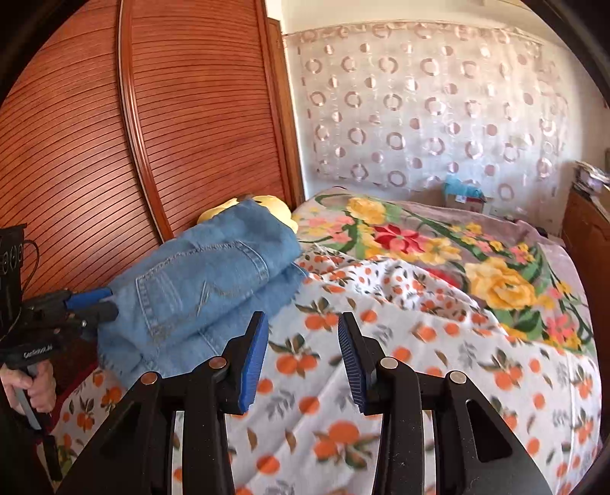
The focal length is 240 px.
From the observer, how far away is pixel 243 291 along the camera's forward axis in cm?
27.8

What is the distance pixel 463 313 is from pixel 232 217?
574 mm

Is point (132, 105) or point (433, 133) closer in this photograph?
point (132, 105)

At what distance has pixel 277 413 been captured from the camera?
206 mm

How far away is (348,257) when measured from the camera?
0.783 metres

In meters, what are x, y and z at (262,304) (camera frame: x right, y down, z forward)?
(-0.051, 0.055, 0.297)

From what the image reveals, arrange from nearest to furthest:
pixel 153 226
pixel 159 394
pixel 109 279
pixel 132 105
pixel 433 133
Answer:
pixel 159 394 < pixel 132 105 < pixel 109 279 < pixel 153 226 < pixel 433 133

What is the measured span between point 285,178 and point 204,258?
0.990m

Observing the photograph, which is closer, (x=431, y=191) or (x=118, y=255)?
(x=118, y=255)

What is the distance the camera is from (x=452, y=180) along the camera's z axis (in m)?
1.463

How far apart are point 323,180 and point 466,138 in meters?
1.304

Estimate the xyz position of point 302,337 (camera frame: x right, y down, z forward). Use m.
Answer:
(-0.001, 0.094, 0.280)

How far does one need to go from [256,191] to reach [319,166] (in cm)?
119.9

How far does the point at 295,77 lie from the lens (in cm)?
160.2

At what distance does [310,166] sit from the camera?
2080 mm

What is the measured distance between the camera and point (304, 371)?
24.4 centimetres

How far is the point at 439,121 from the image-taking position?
128.4 cm

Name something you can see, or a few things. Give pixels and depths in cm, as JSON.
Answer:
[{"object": "white sheet", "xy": [343, 400], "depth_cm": 21.0}, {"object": "jeans", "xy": [198, 282], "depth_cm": 24.5}, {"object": "wooden headboard", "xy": [114, 152], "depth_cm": 48.5}, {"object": "floral blanket", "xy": [439, 244], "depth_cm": 84.0}]
